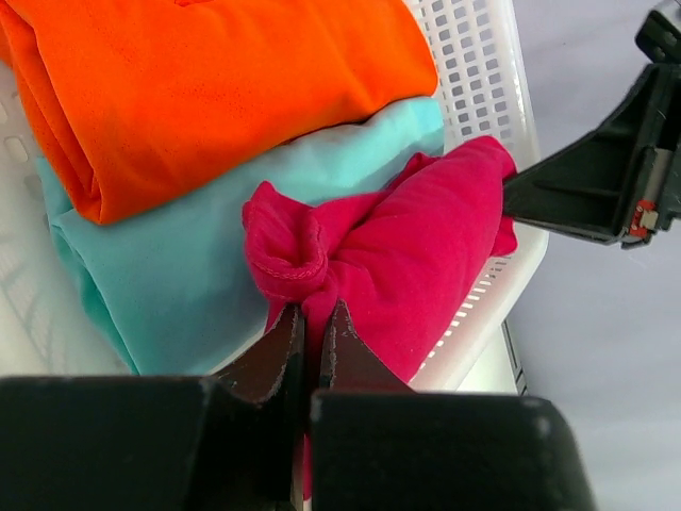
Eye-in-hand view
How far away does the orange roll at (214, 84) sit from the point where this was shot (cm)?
That's 17.9 cm.
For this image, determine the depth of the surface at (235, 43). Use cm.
Close to 19.1 cm.
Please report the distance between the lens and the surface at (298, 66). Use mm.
It's roughly 216 mm from the lens.
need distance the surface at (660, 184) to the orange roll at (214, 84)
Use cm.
Straight line: 23.7 cm.
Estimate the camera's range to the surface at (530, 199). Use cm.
Roughly 26.9 cm.
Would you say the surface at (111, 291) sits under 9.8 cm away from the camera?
nope
